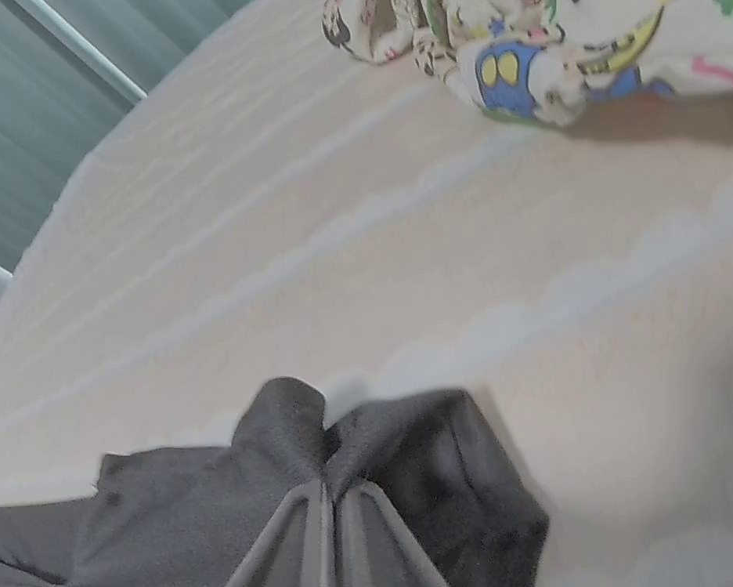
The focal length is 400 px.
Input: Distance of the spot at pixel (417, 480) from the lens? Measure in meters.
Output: 0.098
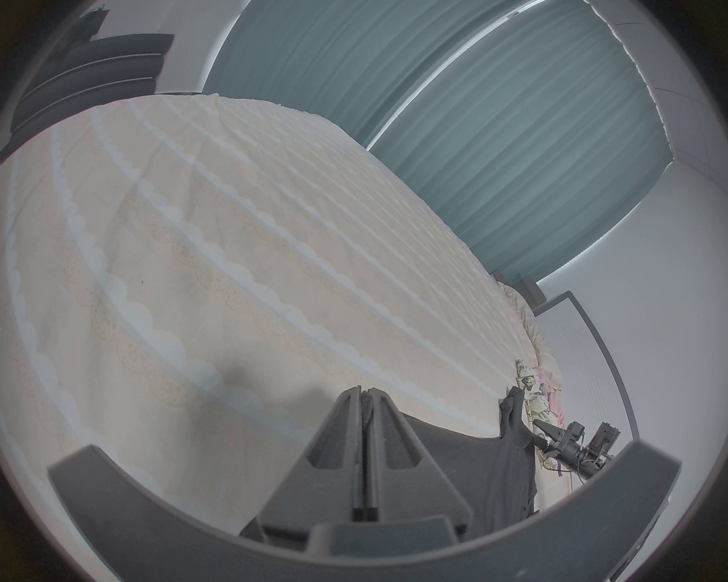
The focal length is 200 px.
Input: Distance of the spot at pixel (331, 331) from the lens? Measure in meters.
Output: 0.178
